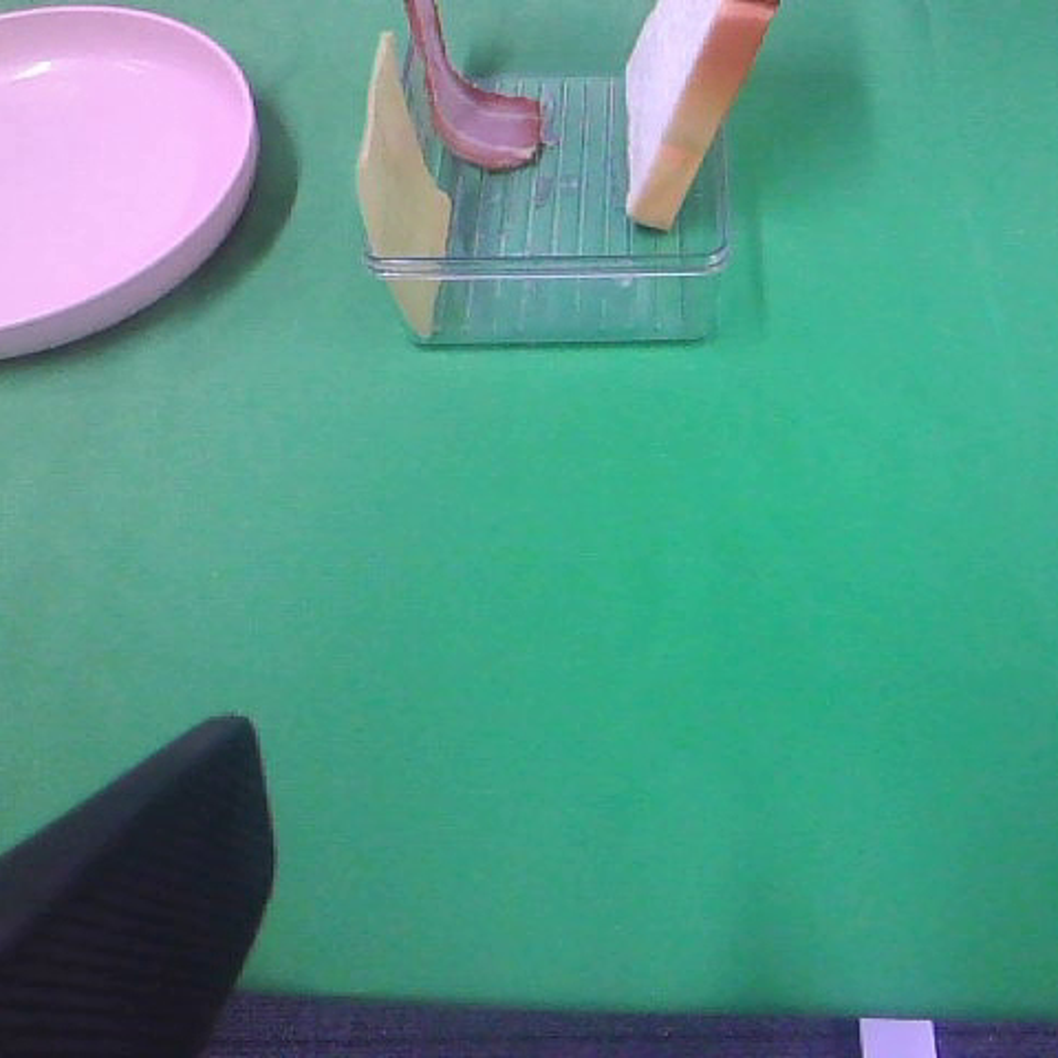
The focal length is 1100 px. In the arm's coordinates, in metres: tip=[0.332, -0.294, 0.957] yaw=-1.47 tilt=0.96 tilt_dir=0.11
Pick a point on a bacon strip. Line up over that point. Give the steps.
Bacon strip: pixel (483, 126)
Where the gripper would land: (662, 1054)
Error right in the picture: about -0.077 m
Error up in the picture: about 0.377 m
Picture right, in the arm's axes = (cos(yaw), sin(yaw)) = (cos(-1.47), sin(-1.47)) = (0.101, -0.995)
Picture up, in the arm's axes = (-sin(yaw), cos(yaw)) = (0.995, 0.101)
Move = error right * picture right + error up * picture up = -0.077 * (0.101, -0.995) + 0.377 * (0.995, 0.101) = (0.367, 0.115) m
Goal = tip + move = (0.332, -0.294) + (0.367, 0.115) = (0.699, -0.179) m
Length of the move = sqrt(0.367^2 + 0.115^2) = 0.385 m
Already lined up (within 0.02 m)? 0.385 >= 0.02, so no
